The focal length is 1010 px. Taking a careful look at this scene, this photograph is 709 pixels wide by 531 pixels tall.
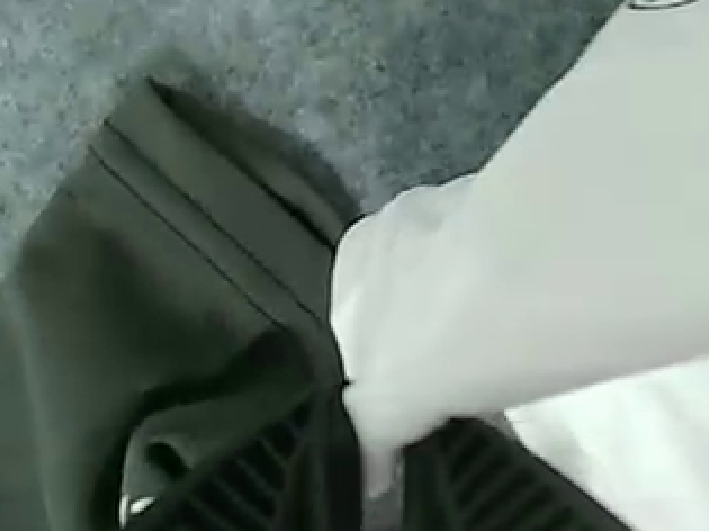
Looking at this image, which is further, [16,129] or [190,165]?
[16,129]

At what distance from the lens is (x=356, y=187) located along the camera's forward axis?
0.684ft

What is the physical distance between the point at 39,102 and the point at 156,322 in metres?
0.063

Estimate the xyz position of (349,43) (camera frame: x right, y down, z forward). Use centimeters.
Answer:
(-0.1, -4.5, 20.5)

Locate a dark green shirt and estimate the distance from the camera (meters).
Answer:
(97,311), 0.201 meters

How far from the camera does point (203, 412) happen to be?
188 millimetres

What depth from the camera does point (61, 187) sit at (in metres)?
0.212

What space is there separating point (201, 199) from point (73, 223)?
0.089ft

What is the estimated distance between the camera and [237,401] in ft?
0.642

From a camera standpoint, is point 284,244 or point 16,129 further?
point 16,129

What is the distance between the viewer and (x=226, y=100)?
0.215 metres

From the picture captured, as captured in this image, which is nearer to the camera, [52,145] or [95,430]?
[95,430]

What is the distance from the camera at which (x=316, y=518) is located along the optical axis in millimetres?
115

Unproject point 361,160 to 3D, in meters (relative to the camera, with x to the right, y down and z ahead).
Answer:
(0.001, -0.021, 0.207)

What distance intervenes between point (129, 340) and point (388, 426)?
0.086 metres

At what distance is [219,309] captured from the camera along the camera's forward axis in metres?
0.203

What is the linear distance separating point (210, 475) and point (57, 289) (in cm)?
10.0

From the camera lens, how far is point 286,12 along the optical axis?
0.683 ft
